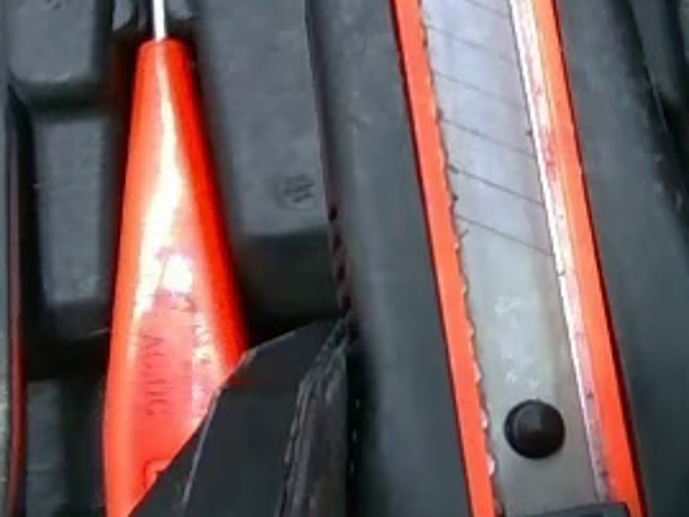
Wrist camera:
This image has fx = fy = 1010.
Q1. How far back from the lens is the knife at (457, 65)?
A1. 9.6 cm

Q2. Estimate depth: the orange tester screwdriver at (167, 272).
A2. 11.2 cm

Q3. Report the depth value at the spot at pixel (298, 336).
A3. 8.7 cm

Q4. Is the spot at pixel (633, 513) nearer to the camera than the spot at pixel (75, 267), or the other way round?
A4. The spot at pixel (633, 513)

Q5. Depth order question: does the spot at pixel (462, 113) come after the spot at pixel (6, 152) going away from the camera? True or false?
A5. False

